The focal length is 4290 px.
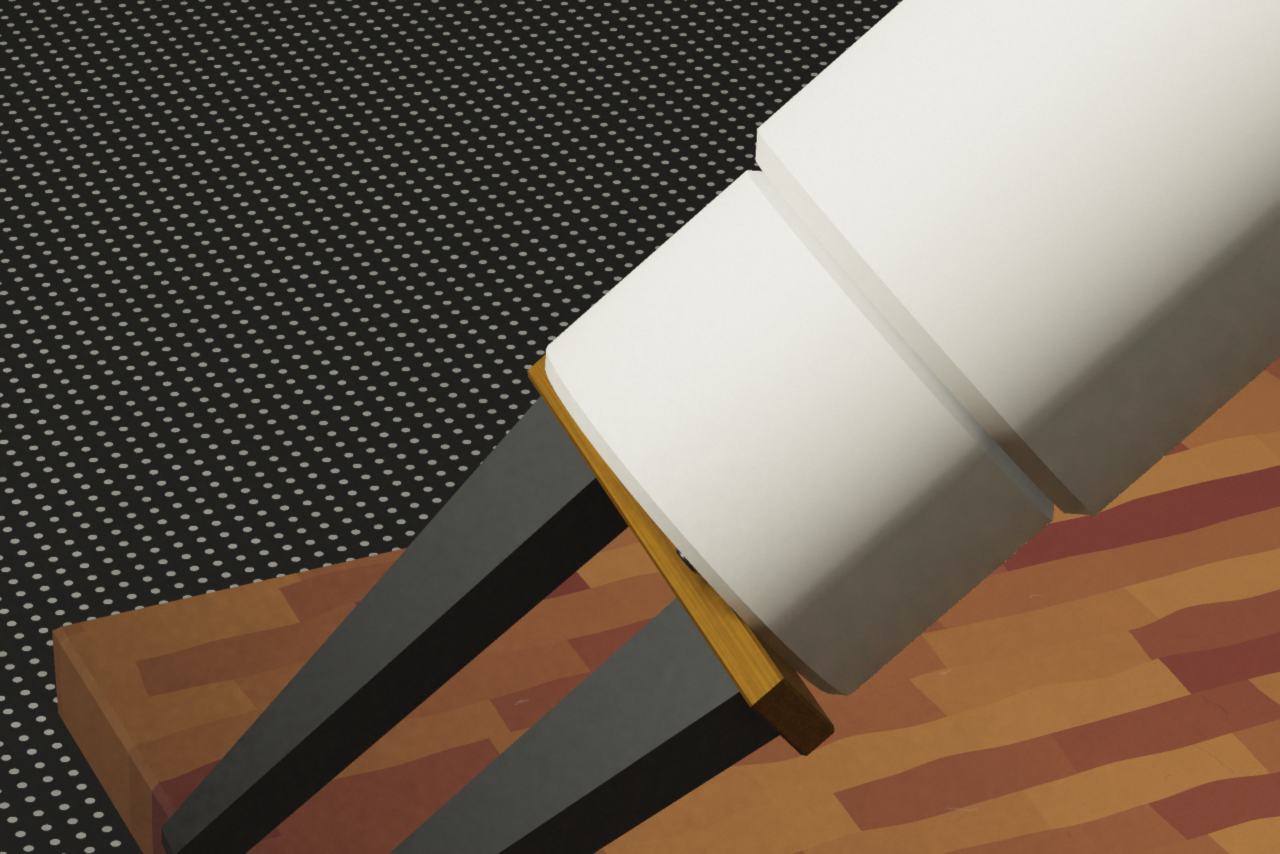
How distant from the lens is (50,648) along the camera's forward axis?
2246 mm

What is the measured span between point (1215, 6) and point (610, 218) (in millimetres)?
2117

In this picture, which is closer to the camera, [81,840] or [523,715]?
[523,715]

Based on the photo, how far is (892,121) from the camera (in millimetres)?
577

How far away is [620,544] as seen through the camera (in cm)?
116.6

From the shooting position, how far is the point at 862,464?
57.6cm

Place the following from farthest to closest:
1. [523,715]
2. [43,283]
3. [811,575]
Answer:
[43,283] > [523,715] > [811,575]

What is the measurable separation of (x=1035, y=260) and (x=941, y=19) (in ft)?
0.126

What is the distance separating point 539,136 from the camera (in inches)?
109.46

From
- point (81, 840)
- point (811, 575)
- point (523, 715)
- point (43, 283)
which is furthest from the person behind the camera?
point (43, 283)

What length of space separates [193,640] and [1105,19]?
0.592m

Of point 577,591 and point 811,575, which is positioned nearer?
point 811,575

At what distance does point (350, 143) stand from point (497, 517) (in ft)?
7.082

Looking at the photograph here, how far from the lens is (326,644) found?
0.634 m

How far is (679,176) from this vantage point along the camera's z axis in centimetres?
273.1

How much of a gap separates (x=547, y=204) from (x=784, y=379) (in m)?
2.126

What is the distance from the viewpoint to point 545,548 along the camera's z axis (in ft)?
2.042

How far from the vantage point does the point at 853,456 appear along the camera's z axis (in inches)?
22.65

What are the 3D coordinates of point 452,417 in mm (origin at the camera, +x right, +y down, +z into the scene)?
(-108, -5, 2460)

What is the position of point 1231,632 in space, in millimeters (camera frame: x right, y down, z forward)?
(156, 54, 1129)

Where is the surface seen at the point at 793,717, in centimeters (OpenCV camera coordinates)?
(2.1, 3.9, 57.6)

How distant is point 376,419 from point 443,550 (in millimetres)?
1832

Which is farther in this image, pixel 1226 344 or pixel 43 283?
pixel 43 283
